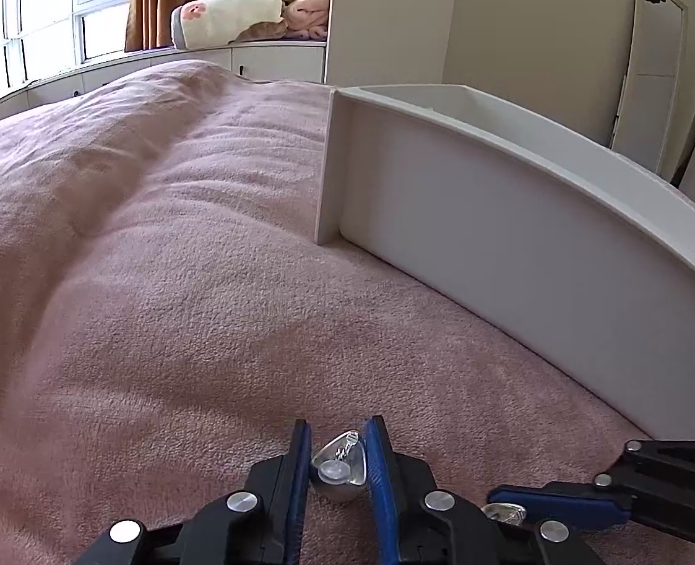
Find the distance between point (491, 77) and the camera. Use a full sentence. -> Looking through the camera, point (491, 77) is about 116.0 cm away.
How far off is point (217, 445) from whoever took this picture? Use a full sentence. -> Along the camera's viewing axis, point (217, 445) is 11.6 cm out.
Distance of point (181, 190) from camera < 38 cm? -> yes
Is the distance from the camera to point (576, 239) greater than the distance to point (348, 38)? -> no
